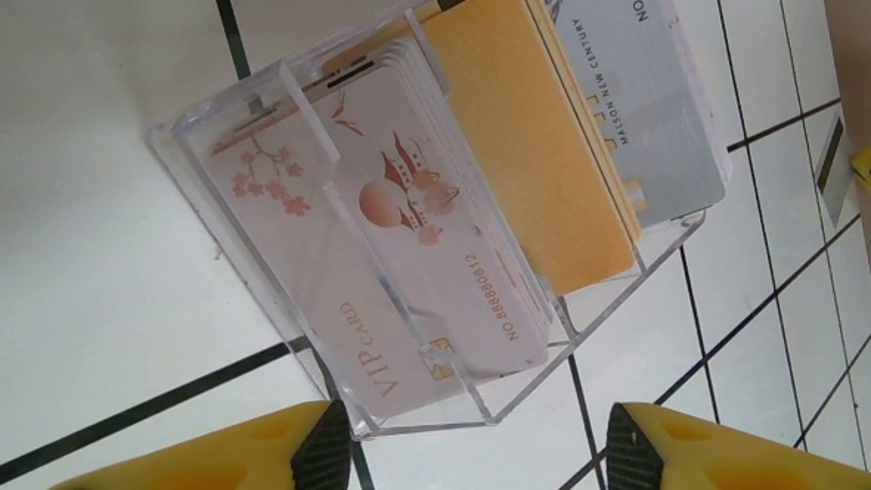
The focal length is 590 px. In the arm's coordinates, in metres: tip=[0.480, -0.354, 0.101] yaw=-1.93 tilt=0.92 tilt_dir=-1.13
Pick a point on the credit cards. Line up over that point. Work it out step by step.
Credit cards: at (487, 168)
Where the gripper would land: (261, 377)
Gap right in the picture ≈ 0.037 m
Gap up in the picture ≈ 0.055 m
Picture right, in the arm's axes = (cos(yaw), sin(yaw)) = (cos(-1.93), sin(-1.93)) = (-0.352, -0.936)
Picture up, in the arm's axes = (-sin(yaw), cos(yaw)) = (0.936, -0.352)
Move = gap right * picture right + gap up * picture up = 0.037 * (-0.352, -0.936) + 0.055 * (0.936, -0.352) = (0.038, -0.054) m
New position = tip + move = (0.480, -0.354) + (0.038, -0.054) = (0.518, -0.408) m
Distance to move = sqrt(0.038^2 + (-0.054)^2) = 0.066 m
Lined up to begin with (within 0.02 m)? 0.066 >= 0.02, so no
